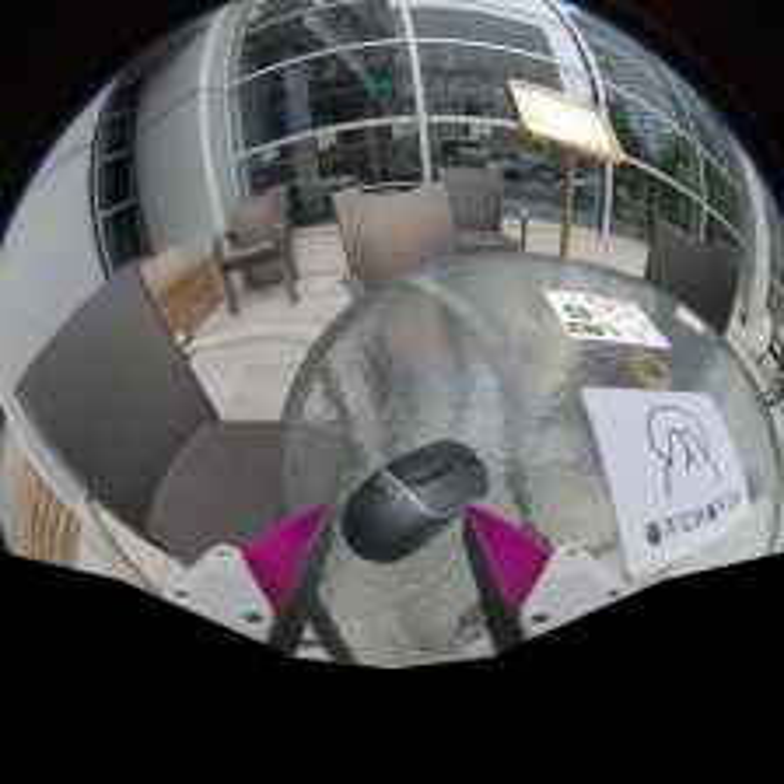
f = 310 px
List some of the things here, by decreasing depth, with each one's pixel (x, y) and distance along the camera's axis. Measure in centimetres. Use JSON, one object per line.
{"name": "brown wicker chair", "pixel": [264, 222], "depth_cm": 223.7}
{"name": "wooden bench", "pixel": [187, 299], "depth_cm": 215.8}
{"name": "brown wicker chair", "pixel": [477, 194], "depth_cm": 193.9}
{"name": "brown wicker chair", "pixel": [390, 229], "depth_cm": 110.1}
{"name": "sticker sheet", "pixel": [607, 320], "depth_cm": 40.2}

